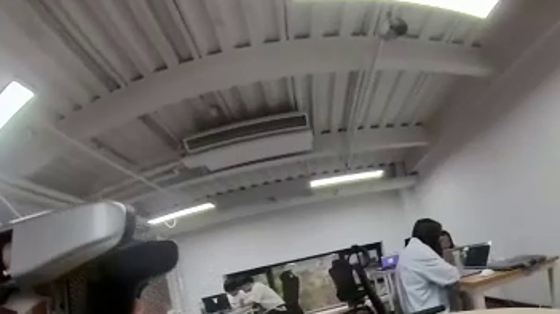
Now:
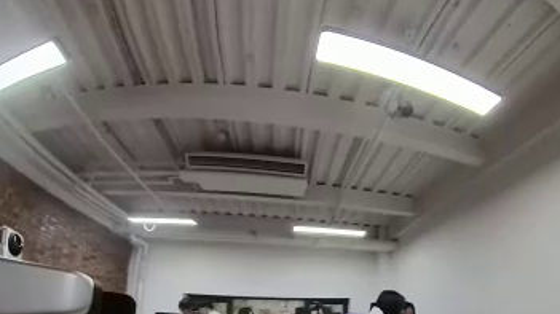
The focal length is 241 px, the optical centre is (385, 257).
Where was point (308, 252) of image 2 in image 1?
[331, 205]
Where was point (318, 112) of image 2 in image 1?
[304, 56]
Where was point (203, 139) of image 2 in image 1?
[195, 120]
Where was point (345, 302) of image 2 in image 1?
[378, 246]
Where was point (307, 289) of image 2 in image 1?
[338, 241]
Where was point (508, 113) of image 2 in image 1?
[510, 13]
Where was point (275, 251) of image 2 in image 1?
[297, 212]
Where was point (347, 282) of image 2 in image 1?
[375, 226]
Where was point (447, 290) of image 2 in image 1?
[478, 212]
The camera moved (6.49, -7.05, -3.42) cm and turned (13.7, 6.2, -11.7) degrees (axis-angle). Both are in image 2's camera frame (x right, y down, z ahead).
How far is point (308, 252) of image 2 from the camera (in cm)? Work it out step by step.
In image 1: (331, 205)
Lens distortion: small
Without the rotation = (331, 205) rotated by (-13.7, -6.2, 11.7) degrees = (311, 250)
Disparity in x = 311 - 308 = 3 px, too small to triangulate
Estimated depth ≈ 508.6 cm
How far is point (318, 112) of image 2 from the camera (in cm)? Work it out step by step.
In image 1: (304, 56)
Lens distortion: too large to triangulate
Estimated depth ≈ 192.6 cm
